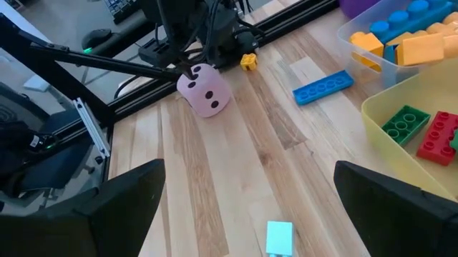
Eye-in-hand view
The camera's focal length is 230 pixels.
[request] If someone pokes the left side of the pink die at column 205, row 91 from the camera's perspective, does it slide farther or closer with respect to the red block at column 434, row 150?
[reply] closer
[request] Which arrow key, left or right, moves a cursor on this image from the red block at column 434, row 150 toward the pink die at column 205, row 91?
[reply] left
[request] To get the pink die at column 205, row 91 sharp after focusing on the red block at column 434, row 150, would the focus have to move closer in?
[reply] no
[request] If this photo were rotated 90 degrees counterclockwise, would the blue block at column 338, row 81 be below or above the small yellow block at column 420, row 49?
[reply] below
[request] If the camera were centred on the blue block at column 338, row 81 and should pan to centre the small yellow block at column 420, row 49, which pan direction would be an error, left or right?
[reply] left
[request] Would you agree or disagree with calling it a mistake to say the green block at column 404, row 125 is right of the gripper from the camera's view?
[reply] disagree
